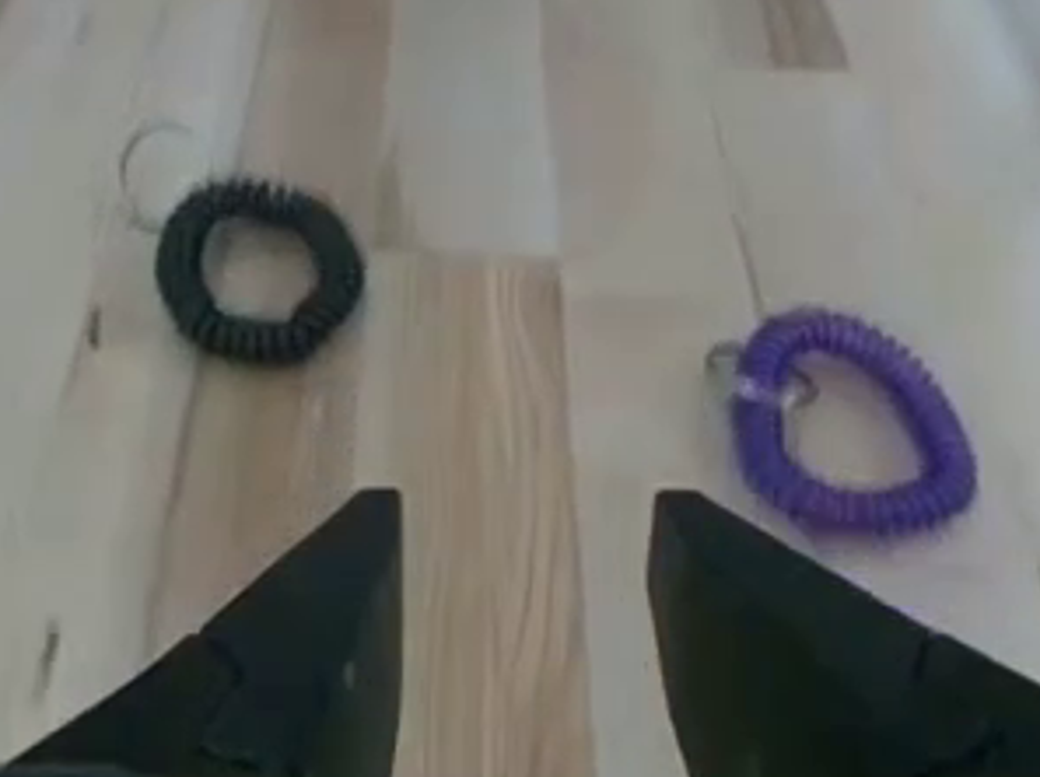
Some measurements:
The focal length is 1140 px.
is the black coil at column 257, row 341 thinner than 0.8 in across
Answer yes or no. no
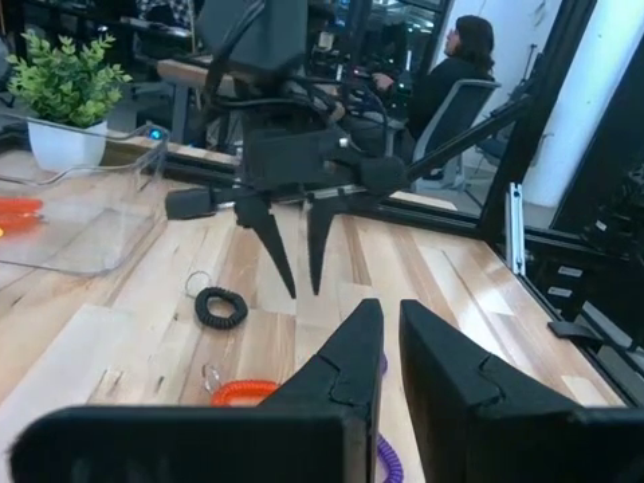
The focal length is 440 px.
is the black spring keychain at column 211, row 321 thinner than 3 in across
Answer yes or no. yes
